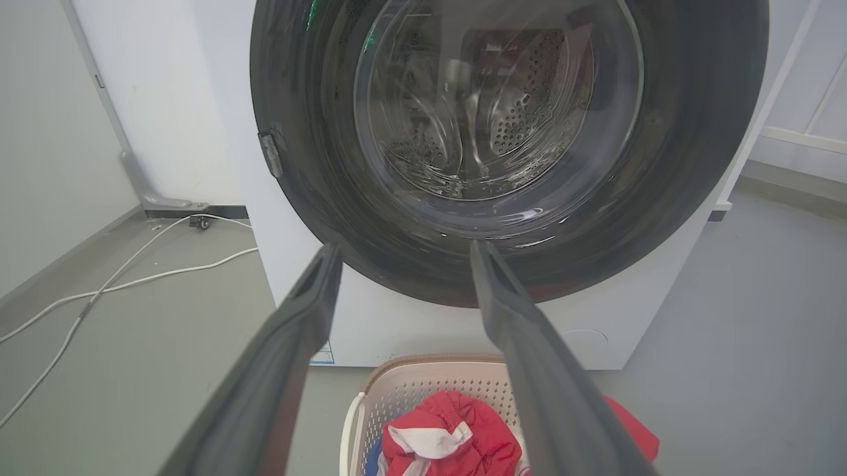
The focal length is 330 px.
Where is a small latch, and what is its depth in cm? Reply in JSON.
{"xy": [270, 153], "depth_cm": 34.0}
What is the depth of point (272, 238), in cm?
44.5
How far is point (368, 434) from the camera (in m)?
0.427
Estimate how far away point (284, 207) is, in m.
0.417
